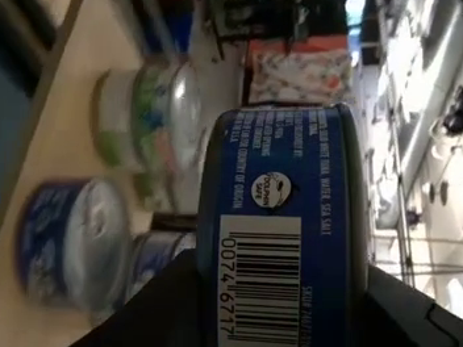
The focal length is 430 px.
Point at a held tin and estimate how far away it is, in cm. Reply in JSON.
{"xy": [286, 241], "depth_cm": 8.2}
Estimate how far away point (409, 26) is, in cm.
464.5
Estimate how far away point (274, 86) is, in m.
6.153
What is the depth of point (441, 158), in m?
4.371
